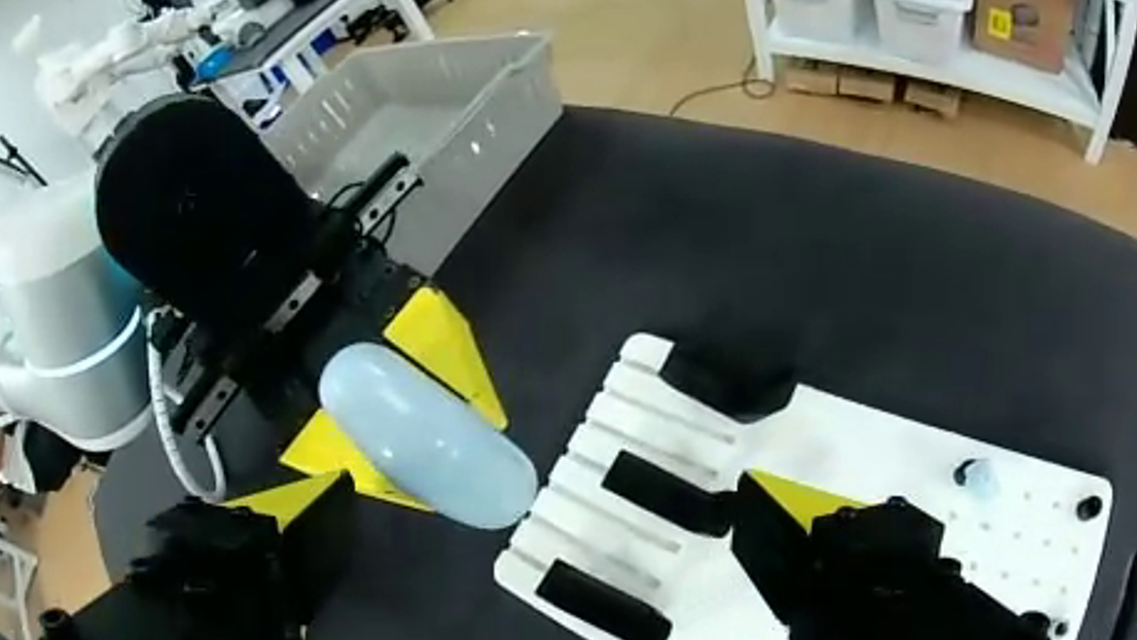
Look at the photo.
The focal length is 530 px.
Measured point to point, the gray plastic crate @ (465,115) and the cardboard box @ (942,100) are 150.6 centimeters apart.
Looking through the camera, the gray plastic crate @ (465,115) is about 36.1 centimeters away.
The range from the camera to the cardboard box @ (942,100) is 117.1 centimeters.
